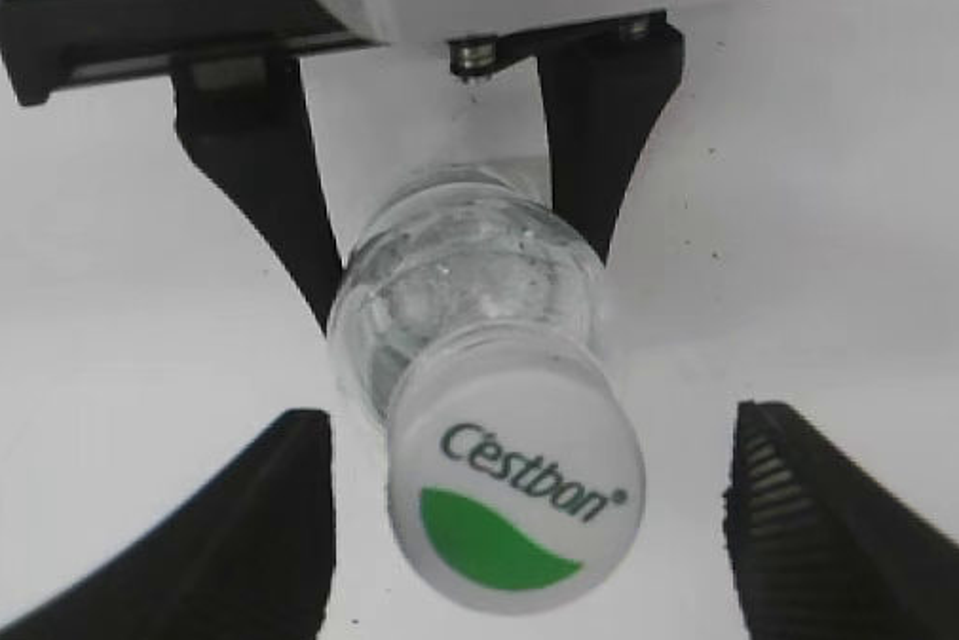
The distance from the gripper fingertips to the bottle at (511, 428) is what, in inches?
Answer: 0.6in
